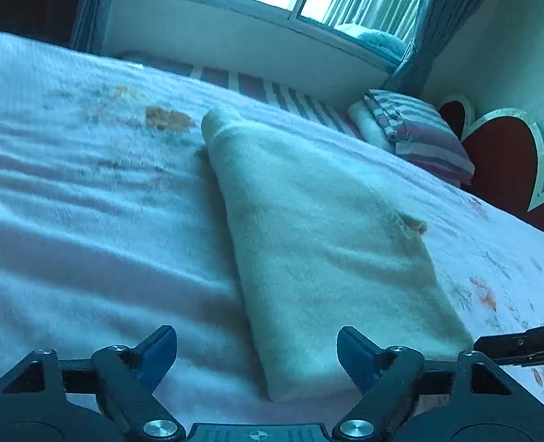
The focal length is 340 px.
pixel (x=201, y=90) or pixel (x=356, y=29) in front:
pixel (x=201, y=90)
range to pixel (x=279, y=15) (feet):
5.4
camera range to pixel (x=439, y=212) (feet):
1.5
pixel (x=99, y=218) distance to camera (feet):
0.7
Euclidean pixel (x=279, y=15)–pixel (x=437, y=147) (feet):
3.7
